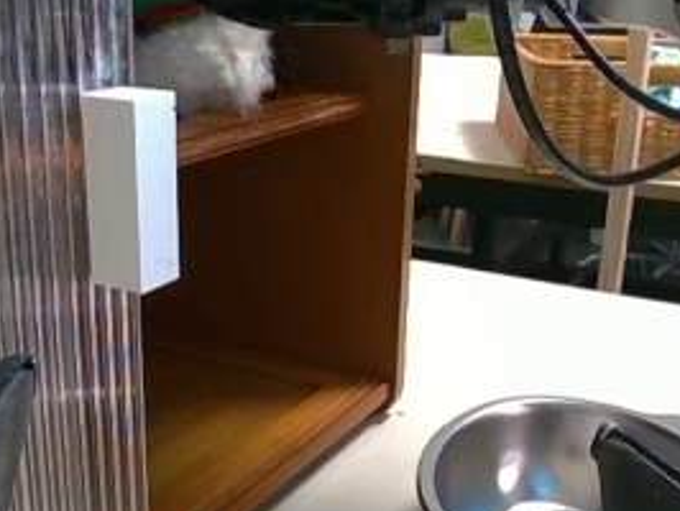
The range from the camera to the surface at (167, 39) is 15.4 inches.
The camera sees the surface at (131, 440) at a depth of 13.3 inches.
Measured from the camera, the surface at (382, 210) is 19.4 inches away.
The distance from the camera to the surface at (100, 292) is 12.1 inches.
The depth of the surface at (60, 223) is 11.3 inches.
